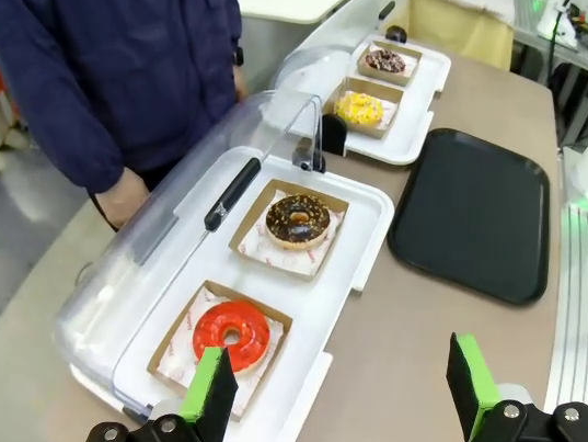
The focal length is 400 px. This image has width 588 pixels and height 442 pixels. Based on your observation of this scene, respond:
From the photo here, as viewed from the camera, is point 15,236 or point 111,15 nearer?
point 111,15

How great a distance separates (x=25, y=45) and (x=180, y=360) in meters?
0.472

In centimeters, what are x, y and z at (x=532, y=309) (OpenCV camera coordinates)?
(35.4, 13.1, 50.6)

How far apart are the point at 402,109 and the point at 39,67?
674 millimetres

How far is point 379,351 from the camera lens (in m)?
0.481

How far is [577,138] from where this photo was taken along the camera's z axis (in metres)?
1.577

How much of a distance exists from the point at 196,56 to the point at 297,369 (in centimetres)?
53.6

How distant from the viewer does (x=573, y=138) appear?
159.0cm

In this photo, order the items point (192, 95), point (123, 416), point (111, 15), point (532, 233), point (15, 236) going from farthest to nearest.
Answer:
point (15, 236) → point (192, 95) → point (532, 233) → point (111, 15) → point (123, 416)

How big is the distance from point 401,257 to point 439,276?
0.064 metres

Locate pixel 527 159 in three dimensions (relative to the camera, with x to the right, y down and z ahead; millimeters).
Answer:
(466, -126, 695)

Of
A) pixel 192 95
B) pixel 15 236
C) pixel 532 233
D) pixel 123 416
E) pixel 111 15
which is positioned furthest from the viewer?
pixel 15 236

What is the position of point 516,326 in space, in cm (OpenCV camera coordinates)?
(31.7, 15.0, 49.2)

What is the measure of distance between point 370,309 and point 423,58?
697mm

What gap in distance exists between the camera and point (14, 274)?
5.068 ft

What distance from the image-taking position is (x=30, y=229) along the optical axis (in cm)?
169.8

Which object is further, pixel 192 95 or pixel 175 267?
pixel 192 95

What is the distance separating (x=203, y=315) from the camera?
486mm

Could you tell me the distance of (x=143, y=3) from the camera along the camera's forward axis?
50.8 centimetres

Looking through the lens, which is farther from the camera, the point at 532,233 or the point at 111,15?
the point at 532,233

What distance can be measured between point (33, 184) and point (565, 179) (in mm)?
2388

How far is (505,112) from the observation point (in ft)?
2.634

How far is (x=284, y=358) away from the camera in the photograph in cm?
47.6
